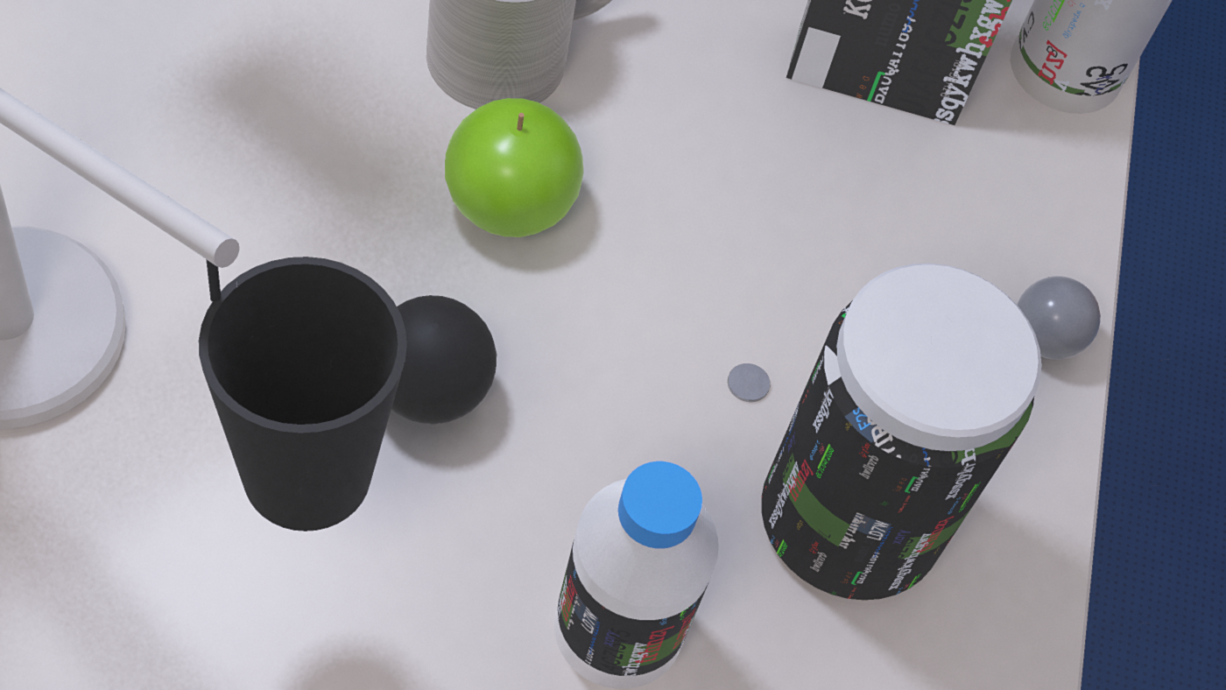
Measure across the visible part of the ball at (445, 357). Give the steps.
Actual span ≈ 5.4 cm
Opposite edges: (442, 422), (448, 298)
Span in pixels = √((448 − 442)² + (422 − 298)²) = 124 px
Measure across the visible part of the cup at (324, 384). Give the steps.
Actual span ≈ 6.4 cm
Opposite edges: (221, 421), (404, 357)
Span in pixels = √((404 − 221)² + (421 − 357)²) = 194 px
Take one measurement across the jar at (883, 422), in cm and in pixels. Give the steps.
Actual span ≈ 8.1 cm
Opposite edges: (810, 375), (984, 488)
Span in pixels = √((984 − 810)² + (488 − 375)²) = 207 px
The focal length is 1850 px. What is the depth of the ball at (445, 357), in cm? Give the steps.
Depth = focal length × actual span / span in pixels = 1850 × 5.4 / 124 = 80.6 cm
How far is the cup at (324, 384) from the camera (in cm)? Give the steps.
Depth = focal length × actual span / span in pixels = 1850 × 6.4 / 194 = 61.0 cm
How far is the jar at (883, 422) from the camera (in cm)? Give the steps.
Depth = focal length × actual span / span in pixels = 1850 × 8.1 / 207 = 72.4 cm
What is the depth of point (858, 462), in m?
0.715
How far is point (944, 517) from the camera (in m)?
0.741
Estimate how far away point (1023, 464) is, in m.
0.858
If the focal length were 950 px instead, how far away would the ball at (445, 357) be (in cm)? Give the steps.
Depth = focal length × actual span / span in pixels = 950 × 5.4 / 124 = 41.4 cm
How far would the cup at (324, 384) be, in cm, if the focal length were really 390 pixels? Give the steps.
Depth = focal length × actual span / span in pixels = 390 × 6.4 / 194 = 12.9 cm
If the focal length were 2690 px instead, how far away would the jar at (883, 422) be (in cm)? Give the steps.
Depth = focal length × actual span / span in pixels = 2690 × 8.1 / 207 = 105.3 cm
